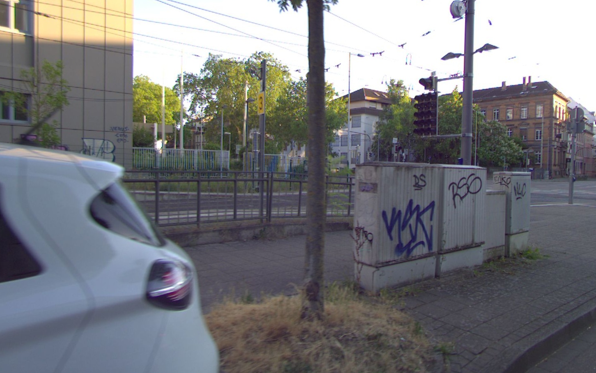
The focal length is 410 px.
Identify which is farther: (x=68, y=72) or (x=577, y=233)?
(x=68, y=72)

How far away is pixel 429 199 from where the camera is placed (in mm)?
4898

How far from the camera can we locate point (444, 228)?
5185mm

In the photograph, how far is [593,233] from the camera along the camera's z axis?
30.1ft

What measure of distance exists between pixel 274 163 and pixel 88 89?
15.5 m

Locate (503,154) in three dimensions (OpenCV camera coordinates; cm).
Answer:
(3145, -473, 6152)

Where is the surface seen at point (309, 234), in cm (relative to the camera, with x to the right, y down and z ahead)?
(23, 90, 804)

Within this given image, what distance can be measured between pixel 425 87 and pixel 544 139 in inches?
2707

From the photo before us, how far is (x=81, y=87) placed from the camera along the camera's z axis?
76.7 ft

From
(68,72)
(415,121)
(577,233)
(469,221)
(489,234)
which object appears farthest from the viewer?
(68,72)

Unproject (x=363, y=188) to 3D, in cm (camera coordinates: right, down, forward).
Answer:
(74, 2, 462)

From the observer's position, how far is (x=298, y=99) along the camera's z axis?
2412 inches

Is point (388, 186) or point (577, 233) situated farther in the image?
point (577, 233)

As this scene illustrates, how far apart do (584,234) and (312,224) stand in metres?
6.15

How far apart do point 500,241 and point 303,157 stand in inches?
1142

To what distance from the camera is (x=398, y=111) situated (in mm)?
67533

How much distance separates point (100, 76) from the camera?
23965mm

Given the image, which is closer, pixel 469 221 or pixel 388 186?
pixel 388 186

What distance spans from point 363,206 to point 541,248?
4442 mm

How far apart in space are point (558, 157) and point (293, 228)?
83.7m

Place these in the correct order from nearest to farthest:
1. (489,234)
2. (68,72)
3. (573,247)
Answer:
1. (489,234)
2. (573,247)
3. (68,72)

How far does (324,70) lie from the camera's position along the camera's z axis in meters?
3.30

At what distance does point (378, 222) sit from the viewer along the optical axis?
14.4 feet
